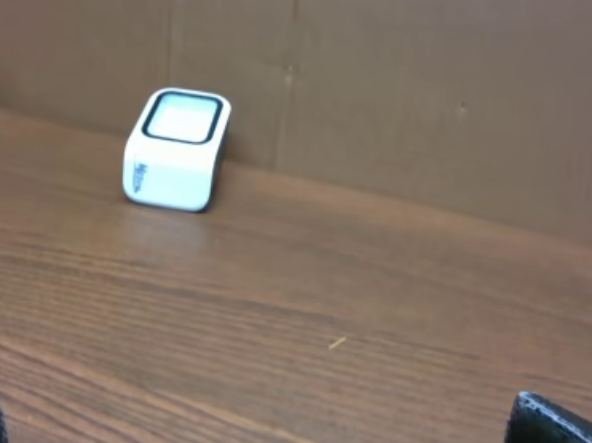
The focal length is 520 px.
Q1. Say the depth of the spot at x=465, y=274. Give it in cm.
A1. Looking through the camera, the spot at x=465, y=274 is about 48.6 cm away.

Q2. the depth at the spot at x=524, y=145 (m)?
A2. The spot at x=524, y=145 appears at a camera distance of 0.563 m.

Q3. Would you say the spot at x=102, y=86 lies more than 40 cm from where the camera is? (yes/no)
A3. Yes.

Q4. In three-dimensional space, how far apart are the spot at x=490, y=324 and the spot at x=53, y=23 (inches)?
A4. The spot at x=53, y=23 lies at a distance from the spot at x=490, y=324 of about 24.0 in.

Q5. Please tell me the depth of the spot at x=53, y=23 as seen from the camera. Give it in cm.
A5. The spot at x=53, y=23 lies at roughly 63.6 cm from the camera.

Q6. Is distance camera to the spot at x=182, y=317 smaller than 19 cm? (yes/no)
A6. No.

